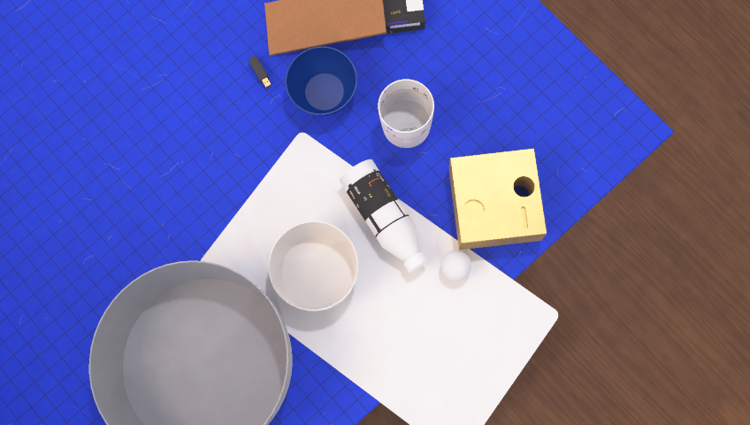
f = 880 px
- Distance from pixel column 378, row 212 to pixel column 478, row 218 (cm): 12.9 cm
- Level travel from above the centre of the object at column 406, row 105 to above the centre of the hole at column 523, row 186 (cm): 18.1 cm
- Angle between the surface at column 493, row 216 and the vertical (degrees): 90°
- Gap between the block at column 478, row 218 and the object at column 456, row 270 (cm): 0.5 cm
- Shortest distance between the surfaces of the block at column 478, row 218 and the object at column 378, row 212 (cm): 4.5 cm
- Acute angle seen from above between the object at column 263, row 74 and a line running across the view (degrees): 60°
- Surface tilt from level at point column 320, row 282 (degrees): 0°
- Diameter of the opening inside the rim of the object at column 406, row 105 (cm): 6.9 cm
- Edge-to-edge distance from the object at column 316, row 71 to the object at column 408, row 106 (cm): 4.0 cm
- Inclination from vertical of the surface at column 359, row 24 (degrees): 80°
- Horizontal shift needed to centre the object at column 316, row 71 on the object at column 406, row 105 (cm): 12.3 cm
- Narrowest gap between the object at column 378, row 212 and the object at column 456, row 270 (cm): 1.7 cm
